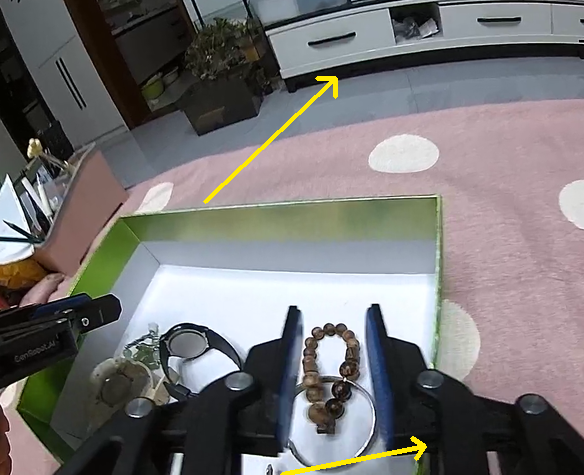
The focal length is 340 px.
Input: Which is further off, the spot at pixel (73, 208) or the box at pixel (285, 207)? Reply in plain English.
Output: As for the spot at pixel (73, 208) and the box at pixel (285, 207), the farther away is the spot at pixel (73, 208).
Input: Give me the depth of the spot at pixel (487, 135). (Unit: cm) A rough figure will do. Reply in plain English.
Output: The distance from the camera to the spot at pixel (487, 135) comes out to 30 centimeters.
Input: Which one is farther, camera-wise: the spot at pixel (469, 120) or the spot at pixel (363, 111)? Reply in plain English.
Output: Of the spot at pixel (469, 120) and the spot at pixel (363, 111), the more distant from the viewpoint is the spot at pixel (363, 111).
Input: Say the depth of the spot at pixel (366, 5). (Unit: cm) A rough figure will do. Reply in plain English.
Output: The distance from the camera to the spot at pixel (366, 5) comes out to 127 centimeters.
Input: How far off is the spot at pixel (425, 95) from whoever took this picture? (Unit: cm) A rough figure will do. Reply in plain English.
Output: The camera is separated from the spot at pixel (425, 95) by 127 centimeters.
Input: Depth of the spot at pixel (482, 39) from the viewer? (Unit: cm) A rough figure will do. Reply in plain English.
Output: The scene depth at the spot at pixel (482, 39) is 124 centimeters.
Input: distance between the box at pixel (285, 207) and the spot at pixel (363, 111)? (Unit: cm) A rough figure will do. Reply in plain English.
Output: The estimated distance from the spot at pixel (363, 111) to the box at pixel (285, 207) is 126 centimeters.
